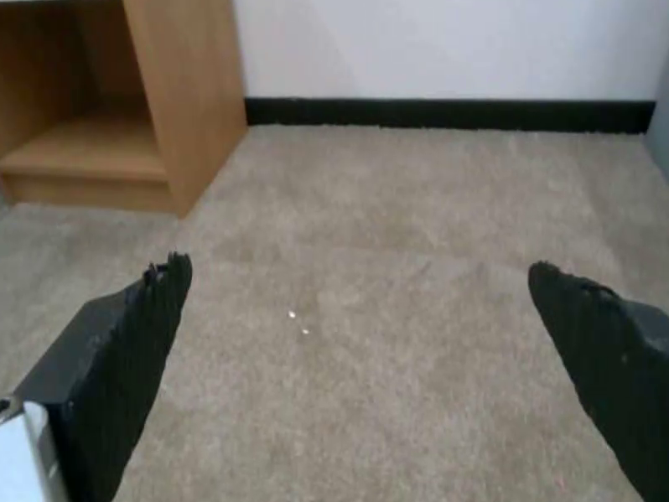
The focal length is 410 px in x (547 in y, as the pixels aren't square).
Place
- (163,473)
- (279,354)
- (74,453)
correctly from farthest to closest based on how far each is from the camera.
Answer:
1. (279,354)
2. (163,473)
3. (74,453)

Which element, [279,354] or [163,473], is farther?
[279,354]

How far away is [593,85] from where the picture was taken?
31.20 inches

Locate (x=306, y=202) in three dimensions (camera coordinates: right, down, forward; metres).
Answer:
(-0.050, -0.063, 0.722)

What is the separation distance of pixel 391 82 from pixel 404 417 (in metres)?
0.60

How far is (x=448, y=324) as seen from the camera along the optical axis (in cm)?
50.2

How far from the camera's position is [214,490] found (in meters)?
0.38

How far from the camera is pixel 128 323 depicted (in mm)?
84

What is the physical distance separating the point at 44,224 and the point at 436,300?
69.4cm

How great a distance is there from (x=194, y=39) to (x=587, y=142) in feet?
2.46

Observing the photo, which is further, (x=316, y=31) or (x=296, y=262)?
(x=316, y=31)

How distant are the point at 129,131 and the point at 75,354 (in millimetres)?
843

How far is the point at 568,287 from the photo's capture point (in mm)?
104

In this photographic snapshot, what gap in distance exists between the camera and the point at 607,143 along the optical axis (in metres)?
0.79

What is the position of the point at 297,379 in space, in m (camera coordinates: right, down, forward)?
(-0.043, 0.111, 0.464)

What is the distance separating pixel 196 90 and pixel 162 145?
0.422ft

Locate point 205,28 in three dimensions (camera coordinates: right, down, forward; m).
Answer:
(-0.240, -0.310, 0.764)

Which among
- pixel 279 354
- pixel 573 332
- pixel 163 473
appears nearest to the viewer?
pixel 573 332

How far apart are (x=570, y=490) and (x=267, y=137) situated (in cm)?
74.3

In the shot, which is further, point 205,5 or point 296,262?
point 205,5

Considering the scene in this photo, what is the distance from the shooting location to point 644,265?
54.5 centimetres

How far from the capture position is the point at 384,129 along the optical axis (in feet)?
2.95

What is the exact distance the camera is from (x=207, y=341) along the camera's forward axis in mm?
512
